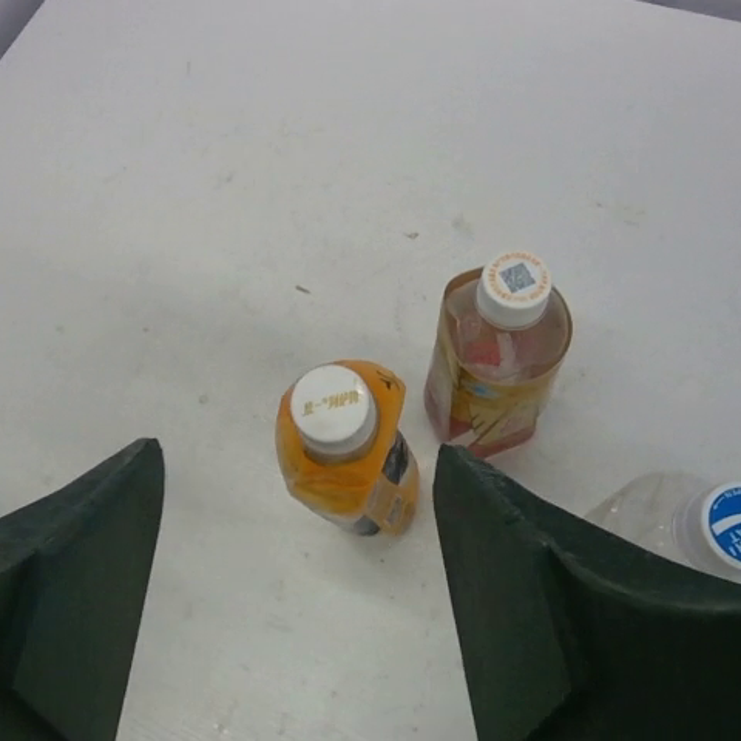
Query: Which side of the printed code at (x=517, y=278), left or right, should a spoon go if it must sit between the printed code at (x=517, y=278) and the orange bottle at (x=349, y=466) in the picture?
A) left
B) right
Result: A
Query: Ranked by vertical place in the image, with rank 1 nearest the top edge, which of the orange bottle at (x=349, y=466) or the printed code at (x=517, y=278) has the lower-numbered rank?
A) the orange bottle
B) the printed code
Result: B
Query: Which direction of camera yaw, right or left, would take the printed code at (x=517, y=278) farther from the middle of the image?
A) right
B) left
Result: B
